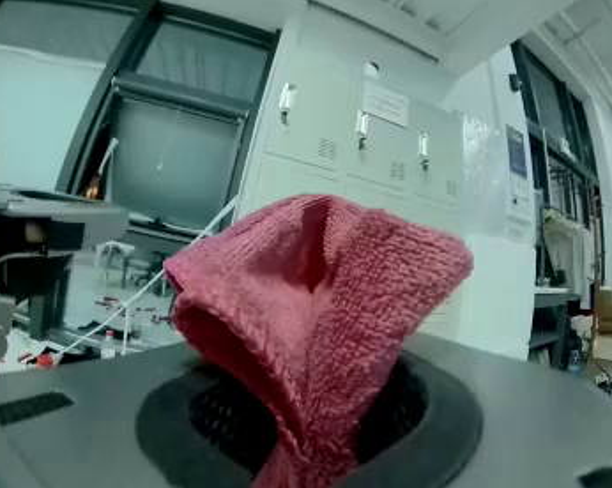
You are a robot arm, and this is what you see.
Question: I wonder if pixel (114, 350) is further away from the camera than pixel (239, 83). Write 1 for yes and 0 for no.
Answer: 0

Question: Which is farther away in this picture, pixel (510, 290) or pixel (480, 110)?
Answer: Pixel (480, 110).

Question: What's the camera's distance to pixel (352, 32)?
Answer: ~137cm.

Question: How much distance lies between pixel (114, 350) and pixel (480, 110), point to point?
Answer: ~286cm.

Question: I need to know which of pixel (342, 151) and pixel (99, 317) is farther from the camera.
Answer: Pixel (99, 317).

